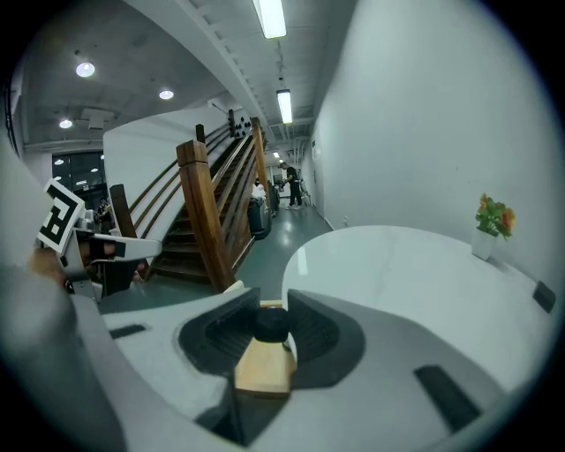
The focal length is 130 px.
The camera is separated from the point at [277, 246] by 200 cm.
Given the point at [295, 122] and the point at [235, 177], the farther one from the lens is the point at [295, 122].
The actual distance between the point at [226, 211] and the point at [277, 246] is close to 95 cm.
